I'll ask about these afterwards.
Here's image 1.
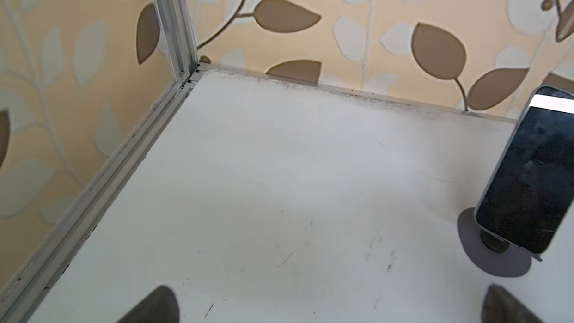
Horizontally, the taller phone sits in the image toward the right.
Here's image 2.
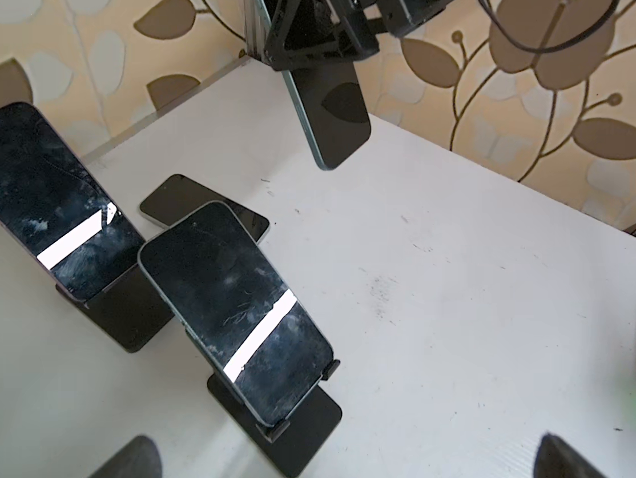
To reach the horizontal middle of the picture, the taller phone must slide right.
